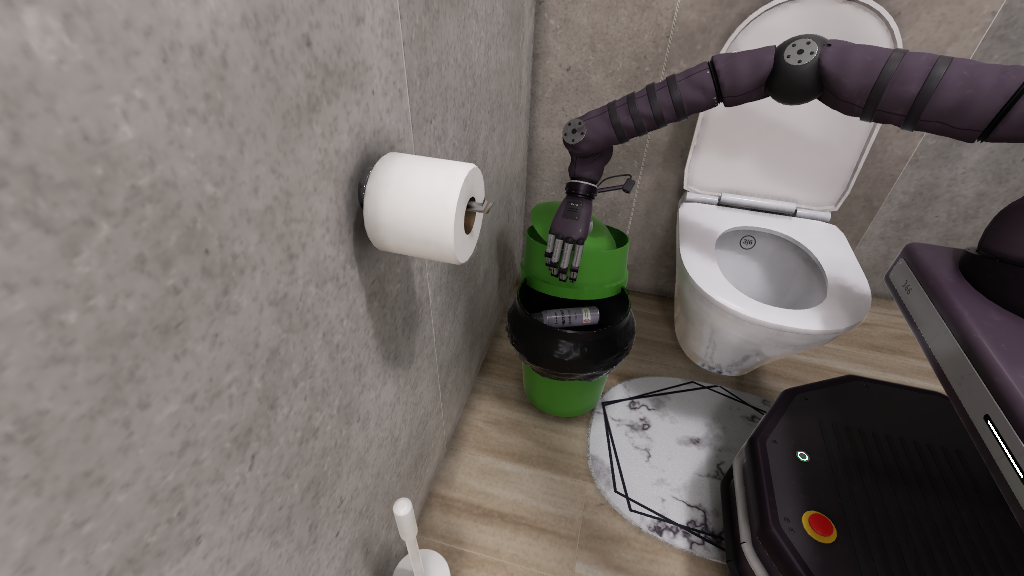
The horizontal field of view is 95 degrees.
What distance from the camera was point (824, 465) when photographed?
0.793 metres

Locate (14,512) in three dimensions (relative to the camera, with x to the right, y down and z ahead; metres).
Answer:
(-0.254, 0.115, 0.242)

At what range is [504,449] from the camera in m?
1.083

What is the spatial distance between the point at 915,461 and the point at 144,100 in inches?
43.94

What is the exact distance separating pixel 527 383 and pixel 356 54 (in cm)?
85.0

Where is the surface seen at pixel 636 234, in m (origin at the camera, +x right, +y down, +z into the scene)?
(0.370, -0.159, 1.407)

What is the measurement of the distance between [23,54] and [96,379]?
6.63 inches

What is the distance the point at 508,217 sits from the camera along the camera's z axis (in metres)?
1.257

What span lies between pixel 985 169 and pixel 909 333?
483 millimetres

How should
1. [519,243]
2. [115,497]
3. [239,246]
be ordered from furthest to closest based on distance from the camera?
1. [519,243]
2. [239,246]
3. [115,497]

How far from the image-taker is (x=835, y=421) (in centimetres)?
86.2

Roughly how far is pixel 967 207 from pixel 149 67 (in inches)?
71.04

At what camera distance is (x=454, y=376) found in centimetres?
102.6

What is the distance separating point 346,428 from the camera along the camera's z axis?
0.581m

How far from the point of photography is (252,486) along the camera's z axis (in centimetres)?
42.5

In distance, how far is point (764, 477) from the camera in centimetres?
77.4

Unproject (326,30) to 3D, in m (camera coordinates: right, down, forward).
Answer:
(-0.160, -0.221, 0.407)

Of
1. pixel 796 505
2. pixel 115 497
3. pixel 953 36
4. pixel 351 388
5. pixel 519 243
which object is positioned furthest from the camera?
pixel 519 243

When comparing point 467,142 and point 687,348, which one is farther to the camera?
point 687,348

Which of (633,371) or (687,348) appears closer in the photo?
(687,348)

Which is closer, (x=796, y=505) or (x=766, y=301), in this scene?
(x=796, y=505)

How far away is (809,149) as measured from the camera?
1071mm

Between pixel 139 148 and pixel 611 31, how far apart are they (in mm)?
1071
